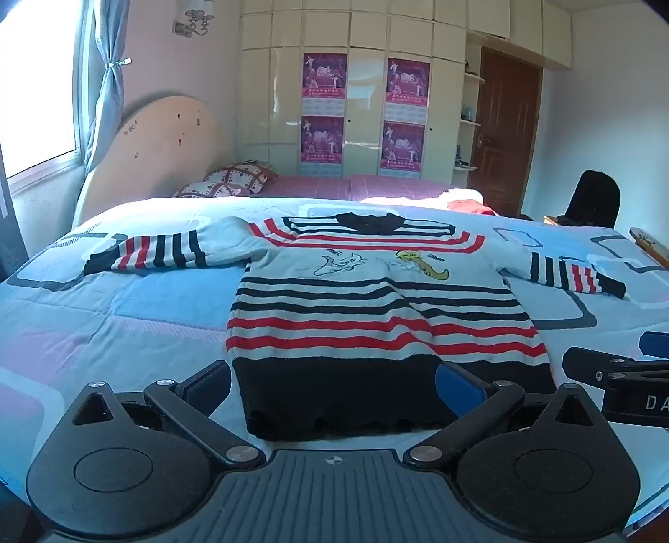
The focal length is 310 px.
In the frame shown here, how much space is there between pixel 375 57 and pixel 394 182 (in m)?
1.320

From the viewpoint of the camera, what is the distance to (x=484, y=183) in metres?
3.365

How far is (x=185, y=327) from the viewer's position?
1.260ft

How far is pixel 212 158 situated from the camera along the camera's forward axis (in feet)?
7.007

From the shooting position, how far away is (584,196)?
86.42 inches

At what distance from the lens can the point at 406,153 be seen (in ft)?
9.245

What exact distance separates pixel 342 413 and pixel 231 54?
297.7 cm

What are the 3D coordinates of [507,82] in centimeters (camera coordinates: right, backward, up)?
(203.2, -263.1, 237.5)

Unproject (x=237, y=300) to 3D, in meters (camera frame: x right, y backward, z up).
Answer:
(-0.137, -0.440, -0.019)

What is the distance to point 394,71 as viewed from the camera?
2.362 metres

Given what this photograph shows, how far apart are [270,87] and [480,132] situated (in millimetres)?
2361

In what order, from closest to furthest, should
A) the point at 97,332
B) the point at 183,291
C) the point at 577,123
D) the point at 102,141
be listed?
the point at 97,332
the point at 183,291
the point at 102,141
the point at 577,123

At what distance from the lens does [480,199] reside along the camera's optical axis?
1.785 meters

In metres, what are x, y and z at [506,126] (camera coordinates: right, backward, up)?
(2.070, -2.964, 1.915)

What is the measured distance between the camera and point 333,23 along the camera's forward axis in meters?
2.100

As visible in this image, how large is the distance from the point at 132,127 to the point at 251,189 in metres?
0.974

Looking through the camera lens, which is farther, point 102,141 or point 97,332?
point 102,141

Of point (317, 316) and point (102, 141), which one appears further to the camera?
point (102, 141)

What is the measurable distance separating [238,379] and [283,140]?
9.565 ft

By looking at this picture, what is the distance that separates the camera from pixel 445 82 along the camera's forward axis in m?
2.383

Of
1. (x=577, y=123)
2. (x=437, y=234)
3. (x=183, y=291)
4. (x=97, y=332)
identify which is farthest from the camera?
(x=577, y=123)

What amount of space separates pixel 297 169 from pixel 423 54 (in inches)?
67.25

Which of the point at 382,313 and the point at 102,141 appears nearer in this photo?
the point at 382,313
